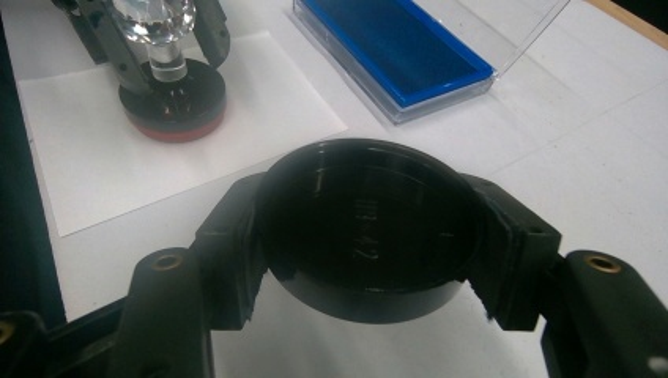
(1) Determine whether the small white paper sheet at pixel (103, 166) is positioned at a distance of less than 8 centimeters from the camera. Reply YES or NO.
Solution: NO
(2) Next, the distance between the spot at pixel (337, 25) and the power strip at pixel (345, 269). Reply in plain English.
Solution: I can't find the power strip in this picture.
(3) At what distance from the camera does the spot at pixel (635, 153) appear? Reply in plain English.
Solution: I'd estimate 23.2 centimeters.
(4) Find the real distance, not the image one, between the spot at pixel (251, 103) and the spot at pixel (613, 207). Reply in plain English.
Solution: It's about 22.3 centimeters.
